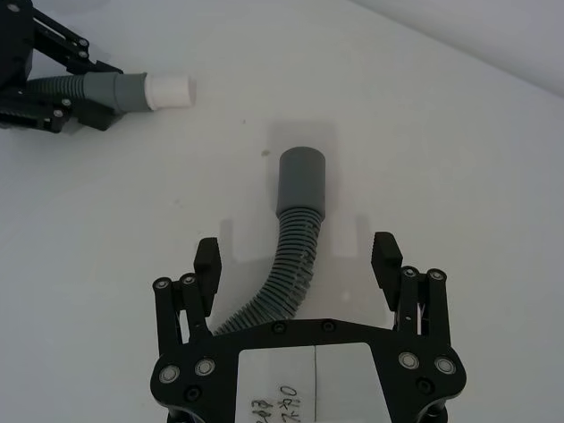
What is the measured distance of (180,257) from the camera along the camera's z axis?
0.207 m

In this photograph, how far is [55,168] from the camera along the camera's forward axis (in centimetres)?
22.8

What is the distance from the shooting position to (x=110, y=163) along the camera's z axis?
0.229m

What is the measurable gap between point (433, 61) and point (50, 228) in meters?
0.280

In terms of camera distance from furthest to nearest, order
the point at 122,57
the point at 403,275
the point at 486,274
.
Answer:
the point at 122,57 → the point at 486,274 → the point at 403,275

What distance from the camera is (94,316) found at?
0.645 ft

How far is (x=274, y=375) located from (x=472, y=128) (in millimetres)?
208

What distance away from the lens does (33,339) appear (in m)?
0.192

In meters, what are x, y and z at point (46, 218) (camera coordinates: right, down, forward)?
(-0.147, 0.004, 0.218)

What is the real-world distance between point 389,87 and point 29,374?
27.7 cm

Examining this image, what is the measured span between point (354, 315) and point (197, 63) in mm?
205

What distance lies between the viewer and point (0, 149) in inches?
9.23

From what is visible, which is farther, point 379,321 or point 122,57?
point 122,57

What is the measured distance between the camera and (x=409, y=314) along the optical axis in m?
0.137

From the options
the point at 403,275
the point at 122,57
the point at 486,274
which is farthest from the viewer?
the point at 122,57

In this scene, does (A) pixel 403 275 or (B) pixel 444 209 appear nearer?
(A) pixel 403 275

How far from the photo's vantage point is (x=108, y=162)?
23.0cm

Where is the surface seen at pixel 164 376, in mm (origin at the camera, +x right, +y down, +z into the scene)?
(-35, 49, 103)

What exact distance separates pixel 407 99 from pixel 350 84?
0.132 ft

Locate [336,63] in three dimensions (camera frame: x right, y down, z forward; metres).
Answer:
(0.040, -0.107, 0.253)

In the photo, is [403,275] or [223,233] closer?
[403,275]

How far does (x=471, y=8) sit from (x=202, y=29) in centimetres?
19.6

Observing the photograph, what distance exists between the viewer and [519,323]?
0.598ft
